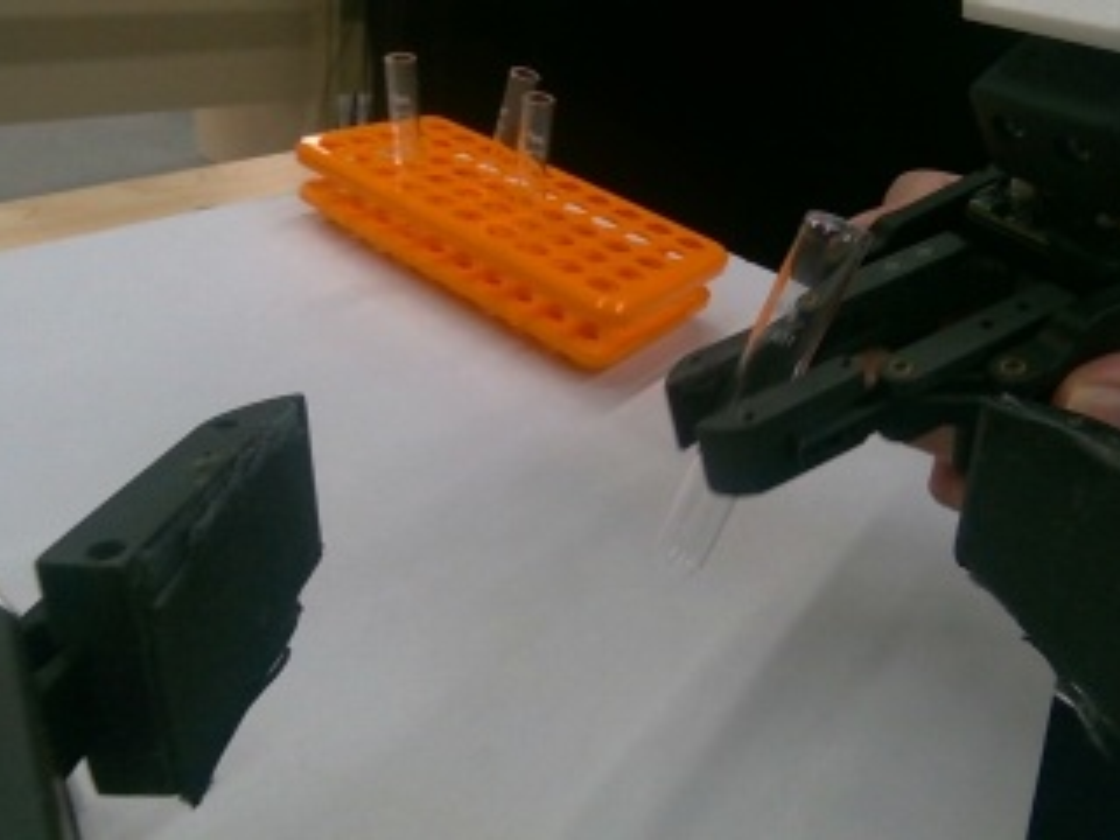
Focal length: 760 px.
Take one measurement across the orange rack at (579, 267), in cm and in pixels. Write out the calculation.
Actual span ≈ 25.0 cm
Edges: (301, 141), (681, 320)
Span in pixels = √((681 - 301)² + (320 - 141)²) = 420 px
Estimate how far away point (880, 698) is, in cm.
26.2
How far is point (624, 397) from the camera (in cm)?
38.3
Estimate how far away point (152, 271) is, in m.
0.40
